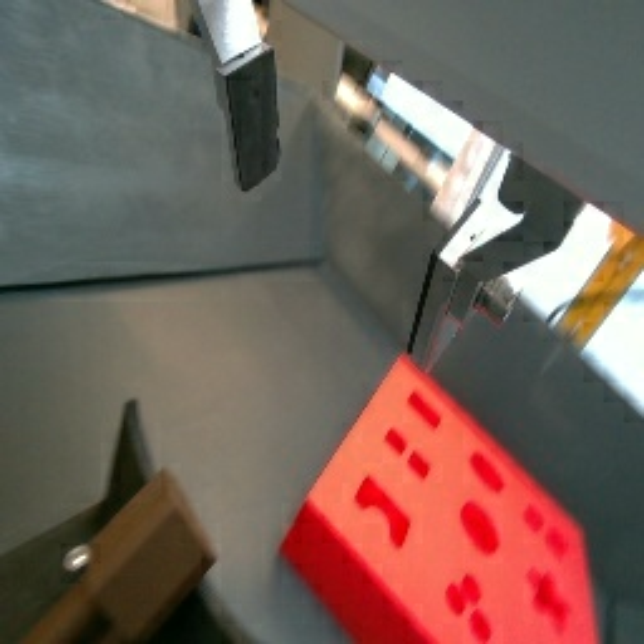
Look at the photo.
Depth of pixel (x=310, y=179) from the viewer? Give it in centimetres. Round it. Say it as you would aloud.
sixty-two centimetres
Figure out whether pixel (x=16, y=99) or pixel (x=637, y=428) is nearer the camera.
pixel (x=16, y=99)
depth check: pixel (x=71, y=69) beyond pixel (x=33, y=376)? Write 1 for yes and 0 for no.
1
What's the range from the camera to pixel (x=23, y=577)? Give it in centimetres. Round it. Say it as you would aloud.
twenty centimetres
